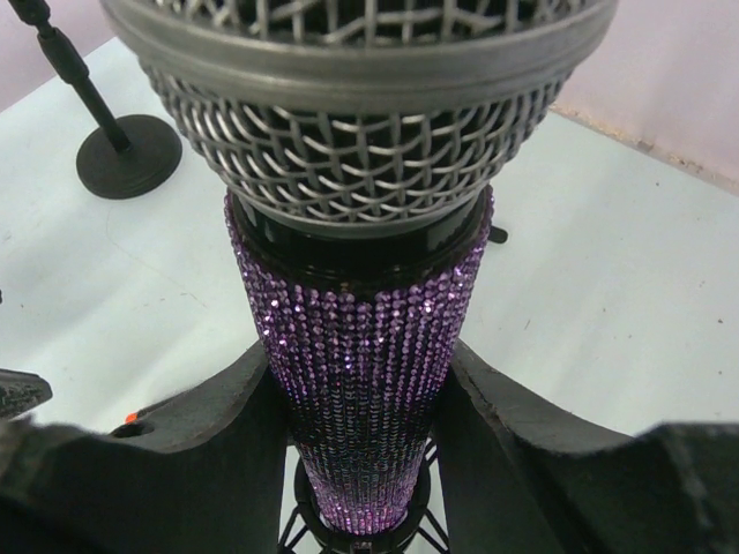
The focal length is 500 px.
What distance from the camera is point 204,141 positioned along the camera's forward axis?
6.0 centimetres

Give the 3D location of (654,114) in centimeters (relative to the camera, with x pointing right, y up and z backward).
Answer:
(28.8, 16.4, -50.2)

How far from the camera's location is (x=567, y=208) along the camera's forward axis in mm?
479

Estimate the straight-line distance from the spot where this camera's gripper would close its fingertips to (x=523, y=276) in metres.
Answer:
0.326

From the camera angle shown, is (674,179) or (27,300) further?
(674,179)

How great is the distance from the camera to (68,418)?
1.304ft

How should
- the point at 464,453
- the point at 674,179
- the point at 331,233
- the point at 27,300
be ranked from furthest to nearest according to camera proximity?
the point at 674,179
the point at 27,300
the point at 464,453
the point at 331,233

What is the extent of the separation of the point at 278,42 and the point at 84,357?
45.5 cm

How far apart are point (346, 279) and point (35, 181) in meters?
0.585

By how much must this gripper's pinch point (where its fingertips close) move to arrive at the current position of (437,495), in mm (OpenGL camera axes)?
(51, -140, -208)

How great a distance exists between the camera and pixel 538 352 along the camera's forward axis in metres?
0.409

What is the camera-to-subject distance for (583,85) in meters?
0.528

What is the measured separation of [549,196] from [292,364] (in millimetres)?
447

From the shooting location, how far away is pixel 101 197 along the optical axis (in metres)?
0.509

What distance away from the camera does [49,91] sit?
594mm

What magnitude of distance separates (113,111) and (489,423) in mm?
625

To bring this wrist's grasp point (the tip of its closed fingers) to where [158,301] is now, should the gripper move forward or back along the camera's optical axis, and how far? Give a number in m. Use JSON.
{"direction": "forward", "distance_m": 0.297}

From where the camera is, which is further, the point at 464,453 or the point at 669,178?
the point at 669,178

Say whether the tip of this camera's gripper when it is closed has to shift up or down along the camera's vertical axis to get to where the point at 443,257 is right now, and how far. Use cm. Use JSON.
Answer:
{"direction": "up", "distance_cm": 2.1}

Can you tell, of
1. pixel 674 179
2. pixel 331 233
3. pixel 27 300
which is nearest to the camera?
pixel 331 233

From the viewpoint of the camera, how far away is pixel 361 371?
8.9 centimetres

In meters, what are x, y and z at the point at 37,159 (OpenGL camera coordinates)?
(-0.367, 0.129, -0.540)

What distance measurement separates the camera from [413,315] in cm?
7.9

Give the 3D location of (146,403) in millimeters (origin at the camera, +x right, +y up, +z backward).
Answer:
(-182, -103, -401)

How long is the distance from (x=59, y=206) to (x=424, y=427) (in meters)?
0.523

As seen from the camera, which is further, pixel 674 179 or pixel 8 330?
pixel 674 179

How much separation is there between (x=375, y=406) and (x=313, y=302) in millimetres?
35
